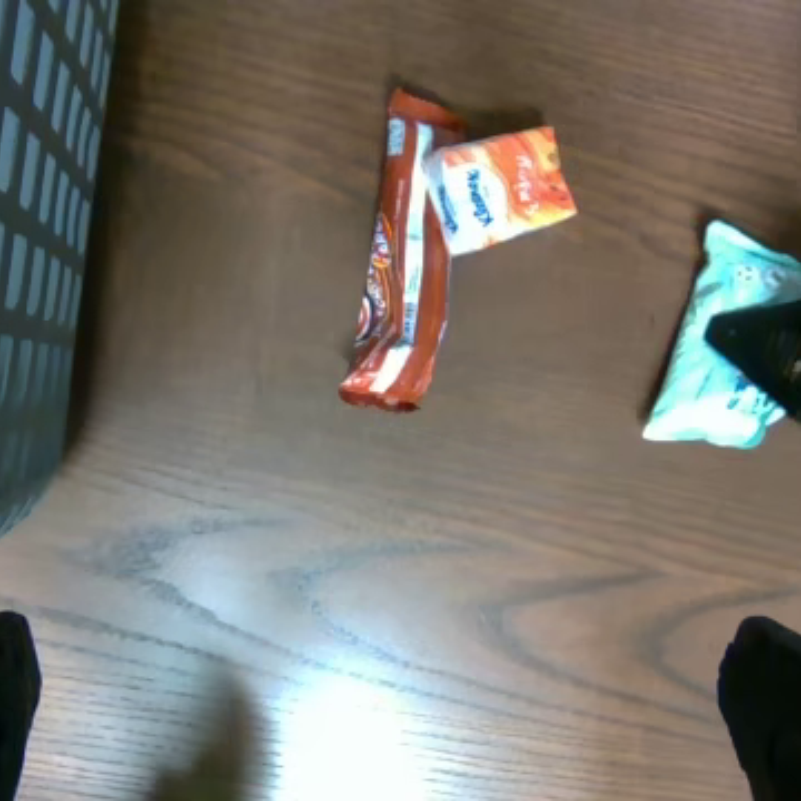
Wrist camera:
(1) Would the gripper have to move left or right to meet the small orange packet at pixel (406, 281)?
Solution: right
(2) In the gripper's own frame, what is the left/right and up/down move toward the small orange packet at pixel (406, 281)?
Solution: right by 16mm; down by 38mm
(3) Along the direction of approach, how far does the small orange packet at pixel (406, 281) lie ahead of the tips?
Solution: about 295mm
